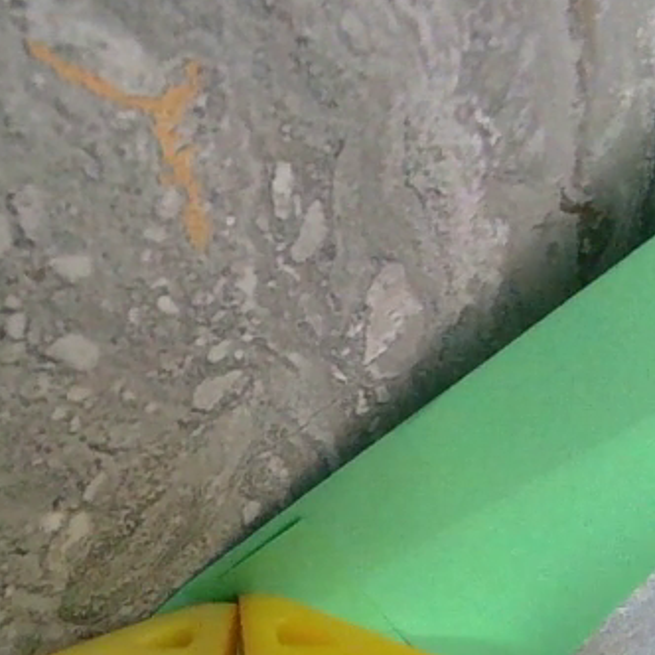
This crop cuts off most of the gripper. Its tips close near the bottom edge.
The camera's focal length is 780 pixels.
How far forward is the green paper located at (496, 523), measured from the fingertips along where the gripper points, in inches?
0.9in
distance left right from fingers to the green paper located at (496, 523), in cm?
right: 4.0cm
